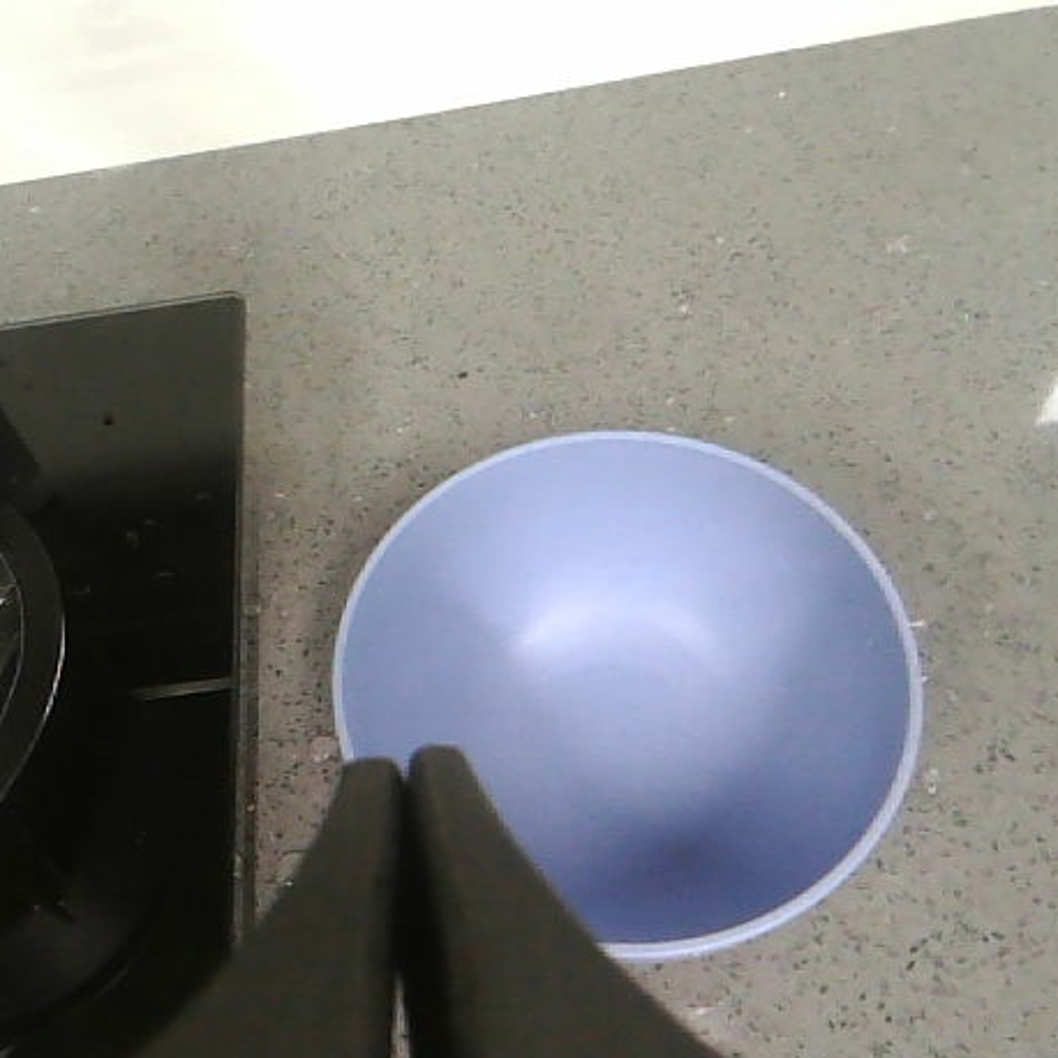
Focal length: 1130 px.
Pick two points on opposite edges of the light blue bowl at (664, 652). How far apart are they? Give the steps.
Actual size ≈ 14.9 cm
Edges: (418, 504), (874, 843)
Apparent size = √((874 − 418)² + (843 − 504)²) = 568 px
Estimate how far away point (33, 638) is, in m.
0.40
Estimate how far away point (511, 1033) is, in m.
0.07
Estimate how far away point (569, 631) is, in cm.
37.2
